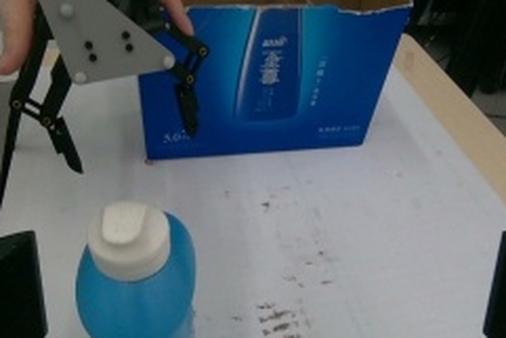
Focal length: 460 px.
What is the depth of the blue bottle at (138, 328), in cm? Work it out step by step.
Real size ≈ 4.5 cm
Endpoints: (88, 330), (193, 326)
Size in pixels = √((193 - 88)² + (330 - 326)²) = 105 px
Depth = focal length · real size / size in pixels = 460 · 4.5 / 105 = 19.7 cm
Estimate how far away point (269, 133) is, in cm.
48.7
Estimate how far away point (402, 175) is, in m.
0.491
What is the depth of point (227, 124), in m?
0.471
